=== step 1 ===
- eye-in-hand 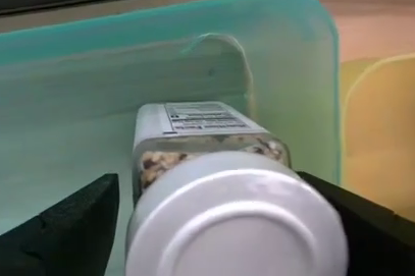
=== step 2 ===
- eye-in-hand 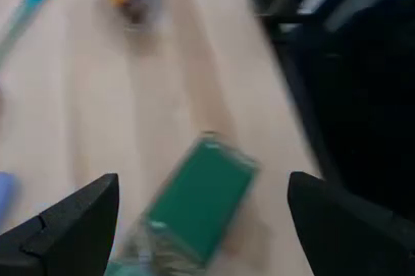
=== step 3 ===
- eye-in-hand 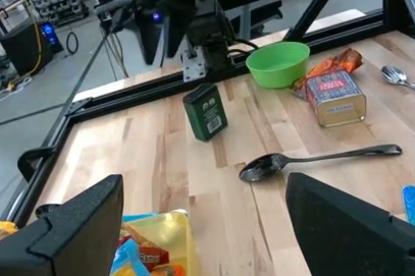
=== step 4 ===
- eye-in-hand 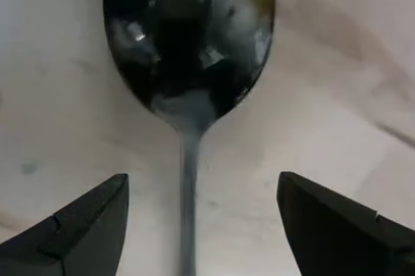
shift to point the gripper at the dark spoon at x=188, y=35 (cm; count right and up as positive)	-0.7, 4.8
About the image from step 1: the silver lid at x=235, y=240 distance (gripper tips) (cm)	4.6
